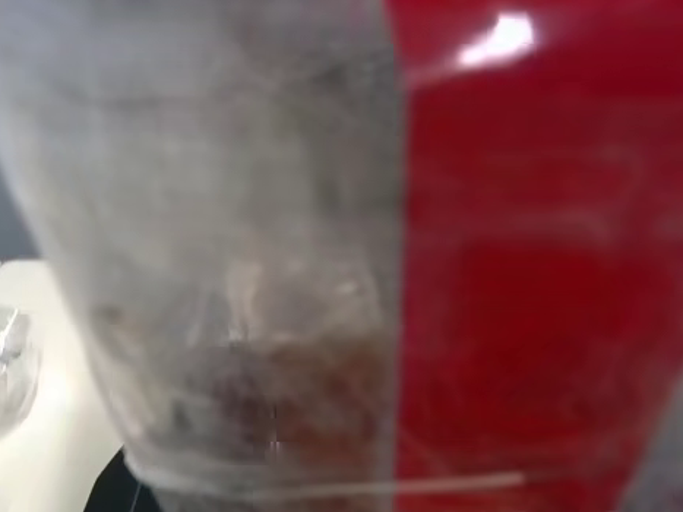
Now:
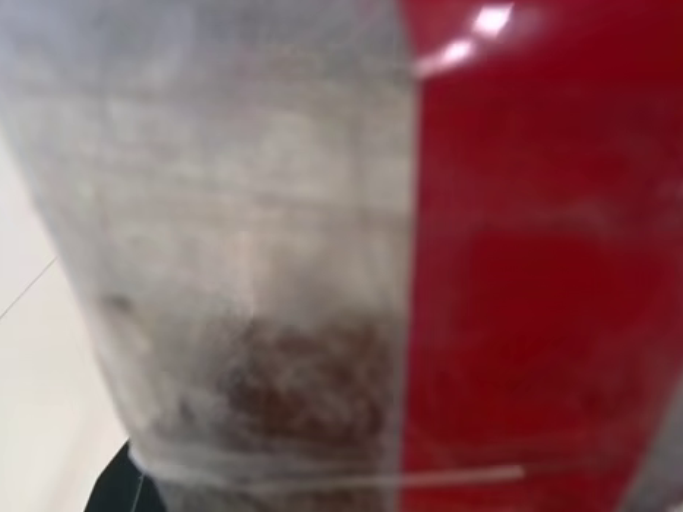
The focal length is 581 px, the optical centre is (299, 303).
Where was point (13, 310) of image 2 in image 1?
out of view
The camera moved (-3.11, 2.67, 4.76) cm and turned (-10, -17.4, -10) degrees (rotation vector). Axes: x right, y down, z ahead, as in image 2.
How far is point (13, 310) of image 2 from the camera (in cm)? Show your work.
Same point in image 1: out of view, so can't triangulate
Depth ≈ 34.8 cm
